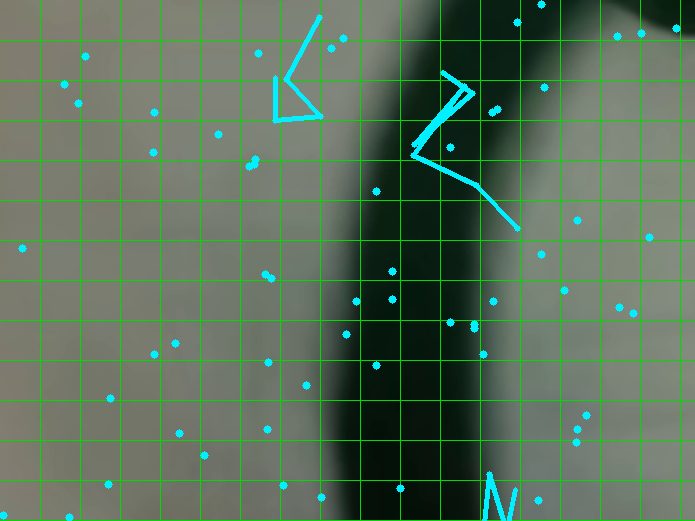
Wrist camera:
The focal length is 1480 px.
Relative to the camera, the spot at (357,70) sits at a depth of 23.9 centimeters.
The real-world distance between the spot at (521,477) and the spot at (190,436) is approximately 5.5 centimeters.
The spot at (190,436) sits 24.0 centimeters from the camera.
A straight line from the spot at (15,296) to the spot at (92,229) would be 1.6 centimeters long.
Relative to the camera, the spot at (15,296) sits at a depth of 23.8 centimeters.
